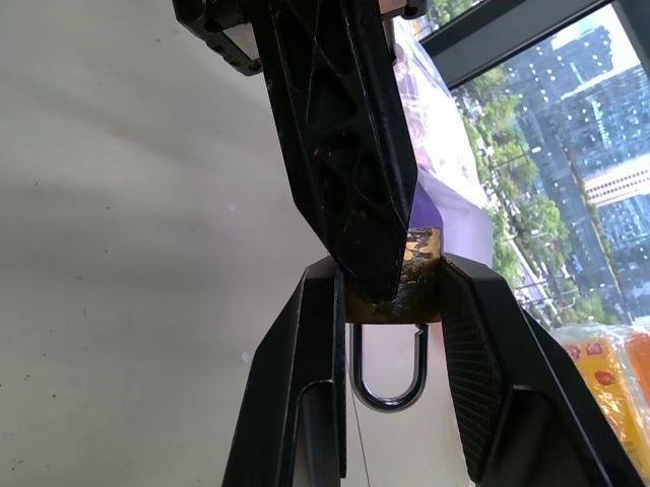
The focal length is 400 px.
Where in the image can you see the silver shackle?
(386, 381)

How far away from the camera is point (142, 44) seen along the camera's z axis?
0.801 feet

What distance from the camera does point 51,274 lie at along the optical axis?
155 millimetres

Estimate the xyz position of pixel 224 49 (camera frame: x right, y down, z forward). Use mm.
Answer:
(-29, -59, 120)

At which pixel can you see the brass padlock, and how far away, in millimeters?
(424, 247), 97 millimeters

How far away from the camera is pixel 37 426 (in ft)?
0.433

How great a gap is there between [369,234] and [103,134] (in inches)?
6.73

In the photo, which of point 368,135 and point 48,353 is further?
point 48,353

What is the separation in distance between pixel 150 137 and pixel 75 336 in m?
0.117

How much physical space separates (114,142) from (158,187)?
0.099ft

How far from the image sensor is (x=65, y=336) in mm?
150

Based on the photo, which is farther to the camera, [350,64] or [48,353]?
[48,353]

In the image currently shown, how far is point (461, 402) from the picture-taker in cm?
7.6

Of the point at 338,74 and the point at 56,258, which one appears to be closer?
the point at 338,74

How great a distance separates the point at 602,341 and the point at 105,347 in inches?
14.87

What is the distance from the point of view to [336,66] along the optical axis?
3.26 inches

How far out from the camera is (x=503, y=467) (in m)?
0.064

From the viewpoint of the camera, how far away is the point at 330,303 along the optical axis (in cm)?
7.3

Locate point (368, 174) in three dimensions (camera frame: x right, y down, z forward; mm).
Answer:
(10, -14, 83)
